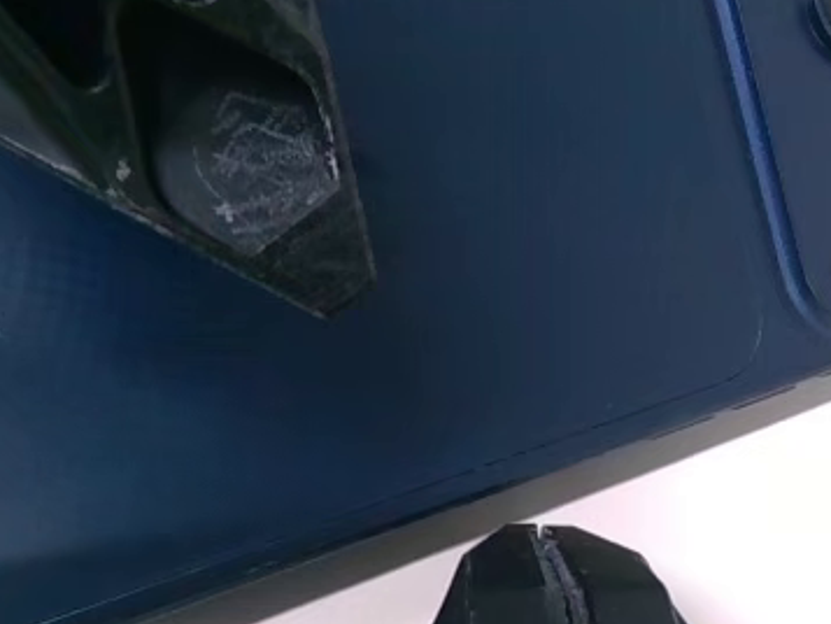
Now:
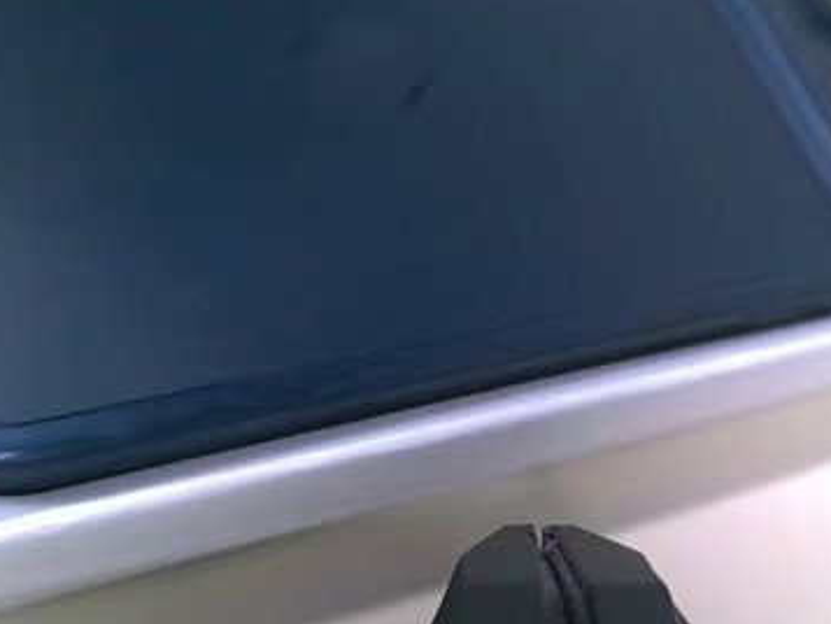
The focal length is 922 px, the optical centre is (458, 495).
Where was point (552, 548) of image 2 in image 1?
on the gripper
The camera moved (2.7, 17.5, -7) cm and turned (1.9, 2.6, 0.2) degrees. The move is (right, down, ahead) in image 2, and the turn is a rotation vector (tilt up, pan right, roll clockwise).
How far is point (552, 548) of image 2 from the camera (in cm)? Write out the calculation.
Match in image 1: it moves with the camera, so can't triangulate
Depth ≈ 8.5 cm
